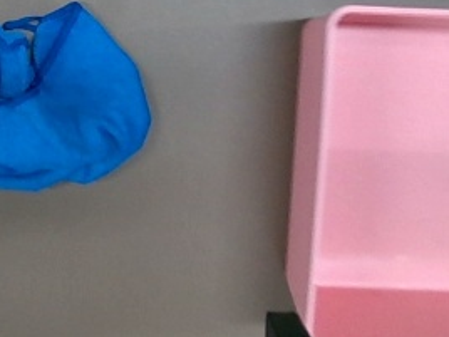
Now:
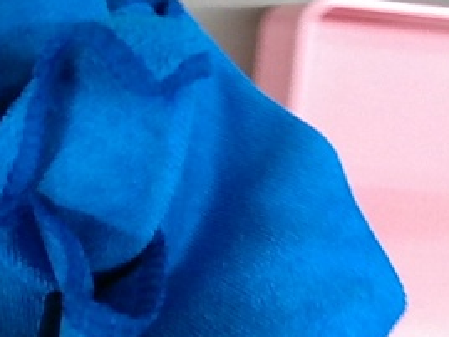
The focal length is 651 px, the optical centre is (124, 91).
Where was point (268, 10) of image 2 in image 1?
[305, 22]
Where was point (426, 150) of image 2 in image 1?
[433, 119]
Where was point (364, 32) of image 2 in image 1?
[378, 34]
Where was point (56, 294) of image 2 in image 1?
moved
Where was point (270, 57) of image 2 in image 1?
[309, 54]
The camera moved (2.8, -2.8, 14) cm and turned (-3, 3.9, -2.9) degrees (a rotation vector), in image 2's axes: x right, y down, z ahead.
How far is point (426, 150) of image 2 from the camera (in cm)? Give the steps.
In image 1: (433, 119)
Lens distortion: small
With the camera's turn undone = (433, 119) rotated by (3, -3.9, 2.9) degrees = (379, 99)
Disparity in y = 99 - 150 = -51 px
Pixels from centre = 99 - 91 = 8 px
Depth = (focal length · move down - pixels from centre · move ahead) / disparity = (651 · (-2.8) - 8 · 14) / (-51) = (-1822.8 - 112) / (-51) = -1934.8 / (-51) = 37.9 cm
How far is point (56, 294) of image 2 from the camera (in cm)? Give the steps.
In image 1: it moved, so can't triangulate
Depth by eye ≈ 13.1 cm
